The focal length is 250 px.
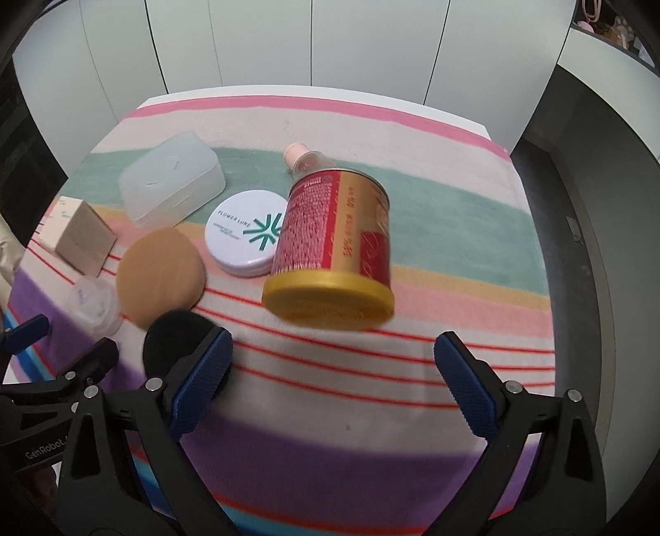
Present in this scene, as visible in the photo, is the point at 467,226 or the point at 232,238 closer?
the point at 232,238

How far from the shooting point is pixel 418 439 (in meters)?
0.10

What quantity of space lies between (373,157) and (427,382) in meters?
0.17

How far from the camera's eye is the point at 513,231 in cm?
17.0

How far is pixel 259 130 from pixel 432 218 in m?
0.18

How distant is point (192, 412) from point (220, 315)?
6.9cm

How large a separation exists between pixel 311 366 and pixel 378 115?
0.809ft

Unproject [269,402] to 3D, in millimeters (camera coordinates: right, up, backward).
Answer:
(-30, -71, -110)

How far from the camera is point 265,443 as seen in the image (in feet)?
0.33

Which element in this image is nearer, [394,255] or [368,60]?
[394,255]

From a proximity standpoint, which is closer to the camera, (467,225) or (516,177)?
(467,225)

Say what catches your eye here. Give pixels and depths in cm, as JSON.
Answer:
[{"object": "black round puff", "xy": [177, 336], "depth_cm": 11.1}]

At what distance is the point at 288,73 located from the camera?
0.85 m

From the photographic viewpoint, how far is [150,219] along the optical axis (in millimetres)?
144

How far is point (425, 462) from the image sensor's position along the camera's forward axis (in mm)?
94

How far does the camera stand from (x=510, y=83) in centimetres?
57.6

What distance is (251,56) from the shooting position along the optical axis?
0.79 m

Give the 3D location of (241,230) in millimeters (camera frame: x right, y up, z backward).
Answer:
(-52, 17, -141)
